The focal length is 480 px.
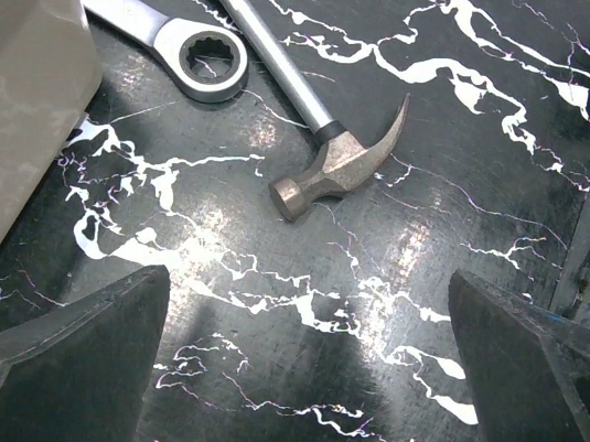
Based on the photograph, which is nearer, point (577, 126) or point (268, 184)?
point (268, 184)

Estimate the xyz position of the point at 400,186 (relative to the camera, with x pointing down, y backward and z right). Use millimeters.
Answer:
(-17, -233, 52)

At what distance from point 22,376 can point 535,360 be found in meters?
0.092

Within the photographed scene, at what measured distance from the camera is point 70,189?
218mm

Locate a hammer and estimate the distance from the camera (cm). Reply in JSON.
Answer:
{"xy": [332, 164], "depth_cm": 21.2}

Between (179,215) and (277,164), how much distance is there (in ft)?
0.169

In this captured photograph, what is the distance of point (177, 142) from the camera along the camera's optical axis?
22.7 cm

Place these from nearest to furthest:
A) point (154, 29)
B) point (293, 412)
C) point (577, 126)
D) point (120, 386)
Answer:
1. point (120, 386)
2. point (293, 412)
3. point (154, 29)
4. point (577, 126)

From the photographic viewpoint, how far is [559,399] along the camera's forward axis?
82 mm

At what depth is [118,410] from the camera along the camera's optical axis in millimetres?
115

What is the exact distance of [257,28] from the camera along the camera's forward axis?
229 millimetres

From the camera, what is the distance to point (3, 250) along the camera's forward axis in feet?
0.685

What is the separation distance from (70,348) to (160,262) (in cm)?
12.3

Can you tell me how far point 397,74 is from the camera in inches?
9.70

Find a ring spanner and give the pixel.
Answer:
(186, 54)

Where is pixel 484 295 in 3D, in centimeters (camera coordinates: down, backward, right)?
(1.9, -11.8, 4.8)

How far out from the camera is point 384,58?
9.74 inches

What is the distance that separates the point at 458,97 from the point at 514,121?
0.108ft
